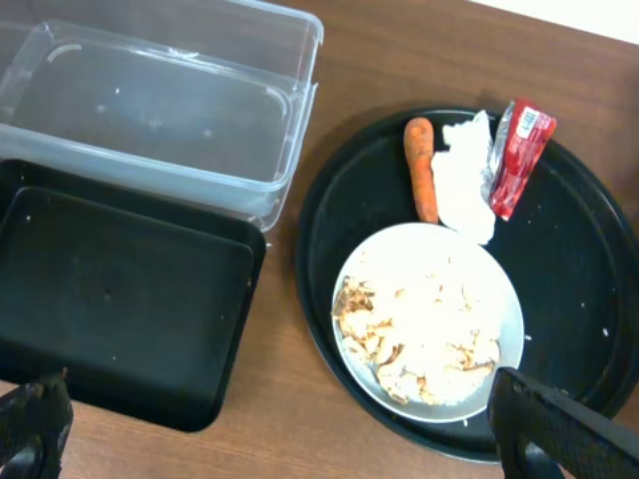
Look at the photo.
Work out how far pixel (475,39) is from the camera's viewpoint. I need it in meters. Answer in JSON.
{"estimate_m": 0.571}
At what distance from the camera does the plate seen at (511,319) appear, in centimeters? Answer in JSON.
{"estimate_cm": 43.6}
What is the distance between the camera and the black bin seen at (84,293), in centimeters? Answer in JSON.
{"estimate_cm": 39.1}
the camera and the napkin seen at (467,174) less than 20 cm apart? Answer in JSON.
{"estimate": false}
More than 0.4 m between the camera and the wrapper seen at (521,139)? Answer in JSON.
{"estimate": true}
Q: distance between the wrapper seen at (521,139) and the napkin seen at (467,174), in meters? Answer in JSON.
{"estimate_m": 0.077}
